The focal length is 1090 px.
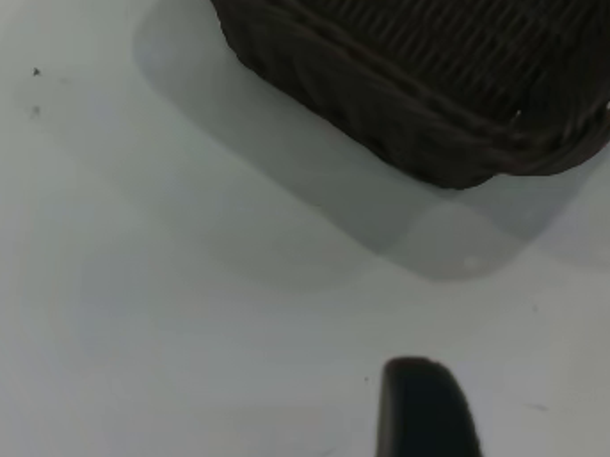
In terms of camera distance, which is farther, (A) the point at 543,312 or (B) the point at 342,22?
(B) the point at 342,22

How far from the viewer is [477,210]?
1.571 ft

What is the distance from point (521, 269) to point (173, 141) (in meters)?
0.162

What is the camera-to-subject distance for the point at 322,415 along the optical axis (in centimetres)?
43.8

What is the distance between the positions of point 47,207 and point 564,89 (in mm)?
224

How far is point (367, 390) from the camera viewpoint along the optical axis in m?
0.443

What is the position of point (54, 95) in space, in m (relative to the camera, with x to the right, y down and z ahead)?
(-0.116, -0.062, 0.498)

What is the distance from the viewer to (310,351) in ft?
1.473

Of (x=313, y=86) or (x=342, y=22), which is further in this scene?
(x=342, y=22)

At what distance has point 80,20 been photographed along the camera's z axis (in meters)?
0.516

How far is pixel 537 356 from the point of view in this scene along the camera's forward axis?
451mm

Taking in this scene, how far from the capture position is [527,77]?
48.9 cm

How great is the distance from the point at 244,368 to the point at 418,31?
175 mm

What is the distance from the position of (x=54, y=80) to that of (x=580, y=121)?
24.6 cm

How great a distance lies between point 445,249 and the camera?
470 mm

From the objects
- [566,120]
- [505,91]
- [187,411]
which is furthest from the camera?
[505,91]

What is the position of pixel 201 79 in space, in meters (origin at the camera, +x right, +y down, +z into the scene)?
(-0.048, -0.070, 0.504)

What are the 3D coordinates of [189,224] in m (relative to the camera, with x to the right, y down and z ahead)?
(-0.050, -0.001, 0.472)

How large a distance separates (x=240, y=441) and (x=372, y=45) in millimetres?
188

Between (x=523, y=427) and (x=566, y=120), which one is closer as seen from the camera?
(x=566, y=120)

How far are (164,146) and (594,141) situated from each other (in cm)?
19.5

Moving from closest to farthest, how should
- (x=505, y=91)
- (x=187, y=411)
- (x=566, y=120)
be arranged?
(x=566, y=120), (x=187, y=411), (x=505, y=91)

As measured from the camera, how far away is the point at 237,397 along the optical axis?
44.0 cm
